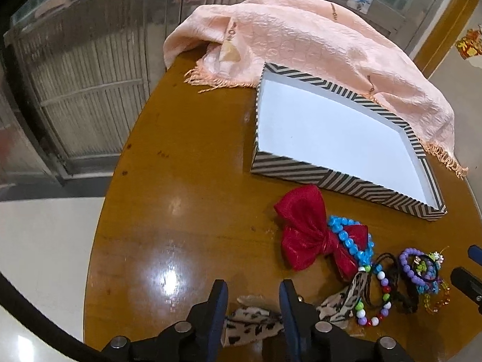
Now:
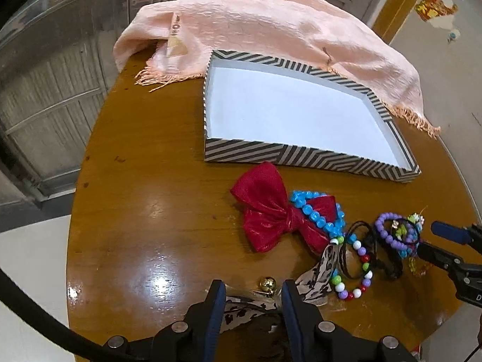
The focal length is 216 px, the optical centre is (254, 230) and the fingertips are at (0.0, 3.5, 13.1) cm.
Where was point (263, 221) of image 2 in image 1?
[301, 240]
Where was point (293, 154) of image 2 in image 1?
[335, 180]
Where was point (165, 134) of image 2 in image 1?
[210, 138]
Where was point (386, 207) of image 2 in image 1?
[411, 243]
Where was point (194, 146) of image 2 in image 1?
[240, 155]
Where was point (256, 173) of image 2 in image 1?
[301, 193]
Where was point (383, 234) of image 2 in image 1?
[406, 268]
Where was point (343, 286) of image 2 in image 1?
[364, 313]
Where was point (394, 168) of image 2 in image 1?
[423, 206]
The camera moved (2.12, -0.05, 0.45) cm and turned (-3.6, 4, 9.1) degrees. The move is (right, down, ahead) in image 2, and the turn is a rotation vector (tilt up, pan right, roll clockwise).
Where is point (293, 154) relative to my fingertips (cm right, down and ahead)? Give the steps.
Same point in image 1: (335, 180)
Lens distortion: too large to triangulate
Estimated depth: about 21.8 cm
Right of the camera: about 4.1 cm
Down from the camera: about -8.1 cm
Offset = (right, down, depth) - fingertips = (4.1, -8.1, 21.8) - (0.0, 3.5, 13.1) = (4.1, -11.6, 8.7) cm
Would closing now pinch that exact spot? no
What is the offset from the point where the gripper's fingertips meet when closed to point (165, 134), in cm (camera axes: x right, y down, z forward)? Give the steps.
Same point in image 1: (210, 138)
Lens distortion: too large to triangulate
Estimated depth: about 22.5 cm
Right of the camera: about -10.8 cm
Down from the camera: about -11.5 cm
Offset = (right, down, depth) - fingertips = (-10.8, -11.5, 22.5) - (0.0, 3.5, 13.1) = (-10.8, -15.0, 9.4) cm
Would closing now pinch that exact spot? no
